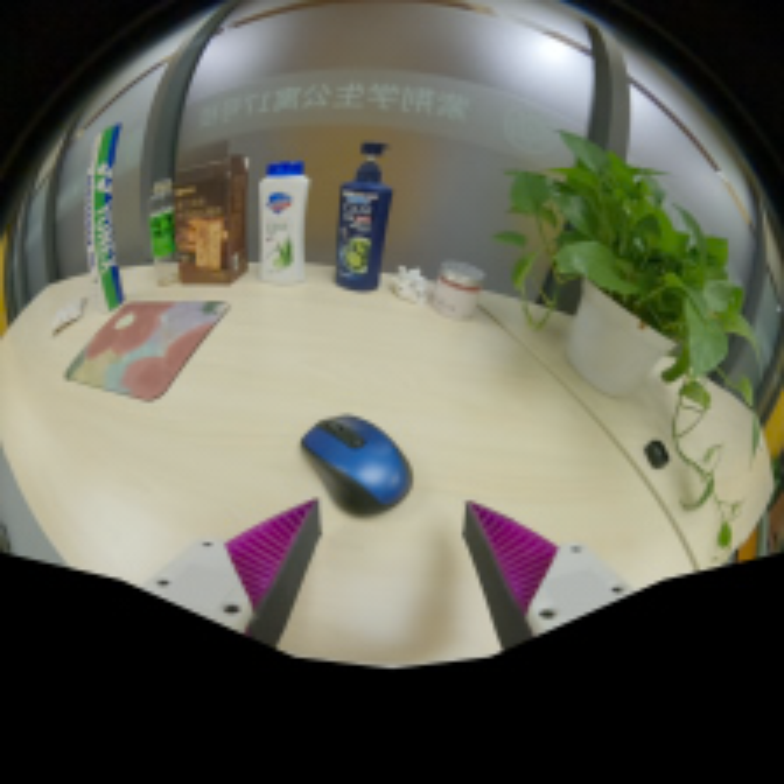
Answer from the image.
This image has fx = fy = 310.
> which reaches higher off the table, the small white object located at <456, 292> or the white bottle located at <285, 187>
Of the small white object located at <456, 292> and the white bottle located at <285, 187>, the white bottle is taller.
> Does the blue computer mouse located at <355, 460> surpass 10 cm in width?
No.
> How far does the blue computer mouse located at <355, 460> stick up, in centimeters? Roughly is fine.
As it sits, the blue computer mouse located at <355, 460> is 4 cm tall.
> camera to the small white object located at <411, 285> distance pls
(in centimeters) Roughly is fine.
The camera is separated from the small white object located at <411, 285> by 46 cm.
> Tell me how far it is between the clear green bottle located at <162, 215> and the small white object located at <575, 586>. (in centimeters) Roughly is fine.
In the real scene, the clear green bottle located at <162, 215> and the small white object located at <575, 586> are separated by 65 cm, point to point.
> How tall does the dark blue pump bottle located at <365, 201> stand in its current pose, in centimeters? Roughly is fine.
The dark blue pump bottle located at <365, 201> rises 19 cm from the table.
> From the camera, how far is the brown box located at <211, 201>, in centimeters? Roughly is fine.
From where the picture was taken, the brown box located at <211, 201> is about 34 cm away.
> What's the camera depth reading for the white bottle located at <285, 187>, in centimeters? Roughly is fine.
The distance between the lens and the white bottle located at <285, 187> is 35 cm.
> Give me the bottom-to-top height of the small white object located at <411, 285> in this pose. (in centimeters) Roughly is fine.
In this pose, the height of the small white object located at <411, 285> is 4 cm.
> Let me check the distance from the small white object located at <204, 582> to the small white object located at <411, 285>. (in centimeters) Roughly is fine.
The small white object located at <204, 582> and the small white object located at <411, 285> are 46 cm apart.
